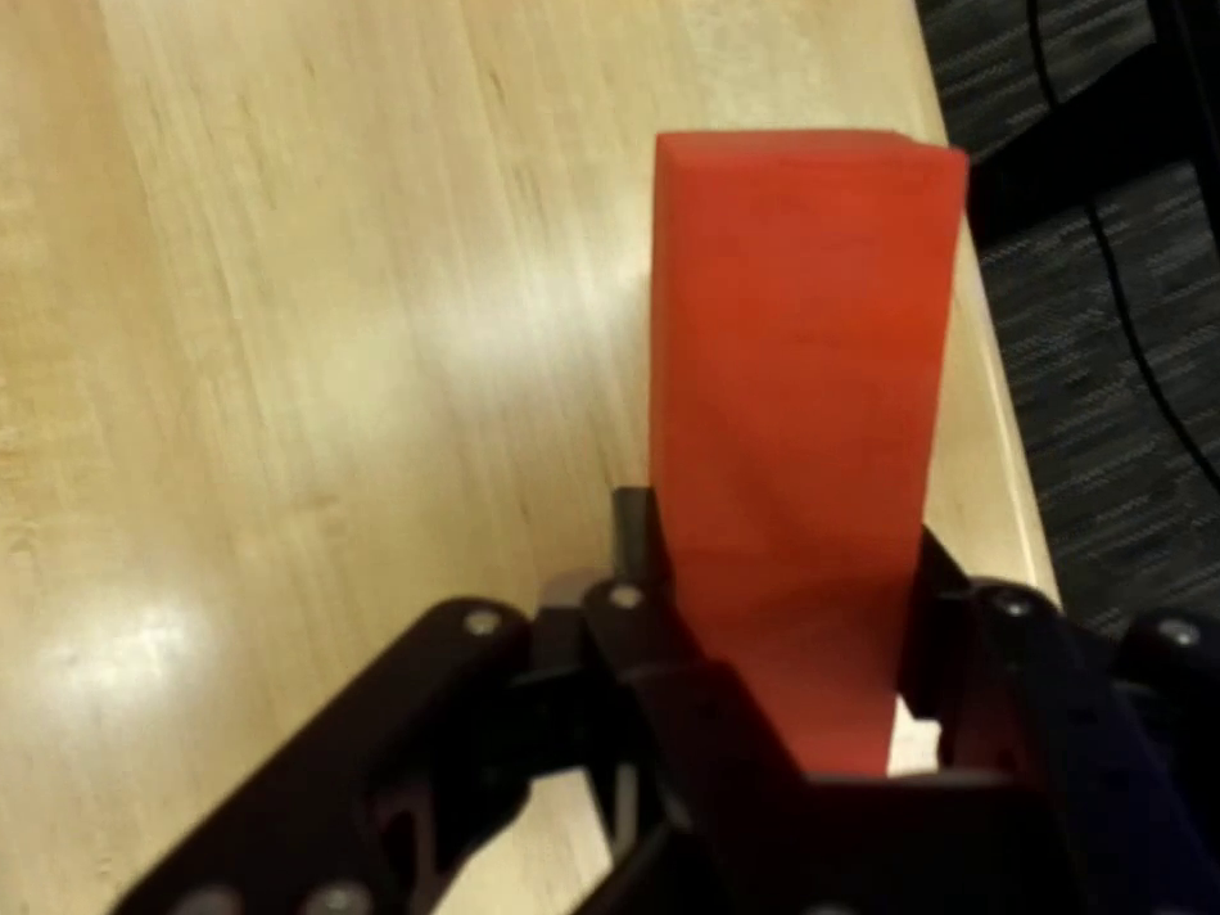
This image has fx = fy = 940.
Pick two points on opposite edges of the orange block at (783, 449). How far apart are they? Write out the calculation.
Physical span ~ 3.9 cm
Opposite edges: (651, 444), (928, 455)
Span in the image = sqrt((928 - 651)**2 + (455 - 444)**2) = 277 px
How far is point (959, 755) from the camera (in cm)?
12.6
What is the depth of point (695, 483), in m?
0.14
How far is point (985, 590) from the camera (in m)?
0.13
